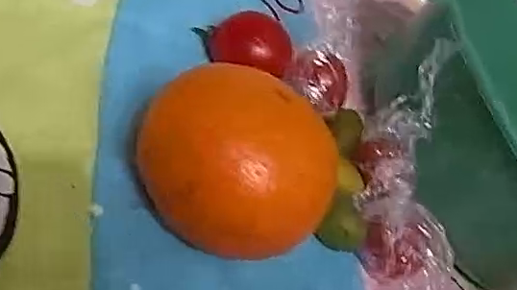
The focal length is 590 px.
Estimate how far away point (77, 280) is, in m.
0.154
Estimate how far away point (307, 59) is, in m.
0.245
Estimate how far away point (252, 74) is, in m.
0.182
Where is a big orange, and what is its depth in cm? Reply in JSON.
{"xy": [236, 160], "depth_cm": 16.4}
